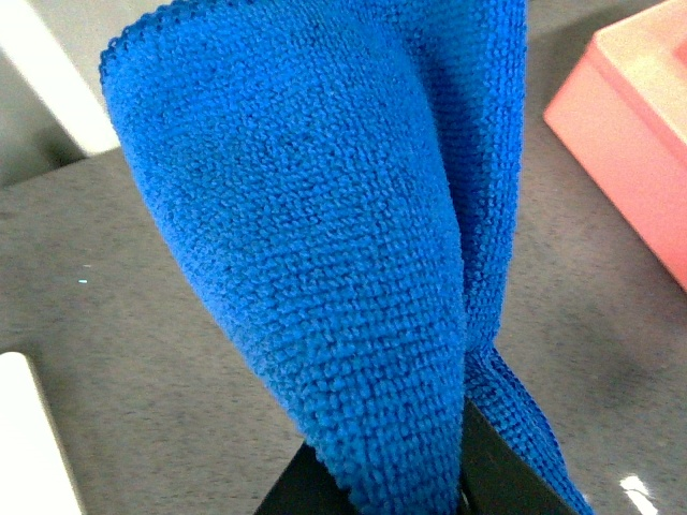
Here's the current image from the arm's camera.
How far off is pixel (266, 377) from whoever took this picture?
About 6.5 cm
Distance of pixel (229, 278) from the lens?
About 6.8 cm
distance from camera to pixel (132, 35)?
About 7.9 cm
